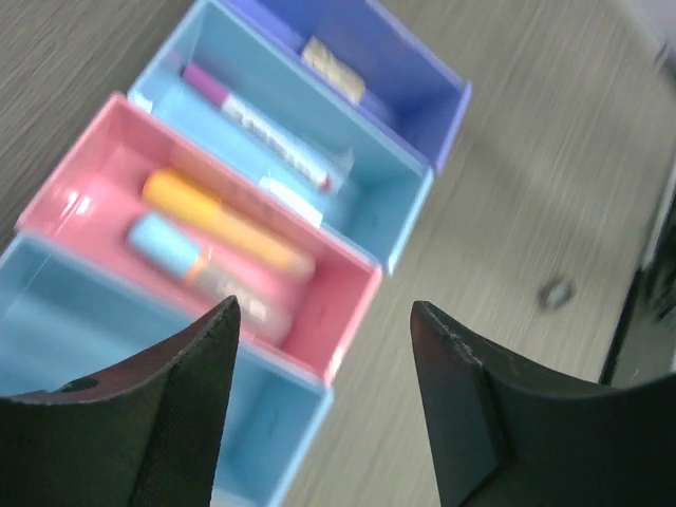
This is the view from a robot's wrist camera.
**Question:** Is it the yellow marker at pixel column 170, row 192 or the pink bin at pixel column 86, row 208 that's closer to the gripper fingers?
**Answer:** yellow marker

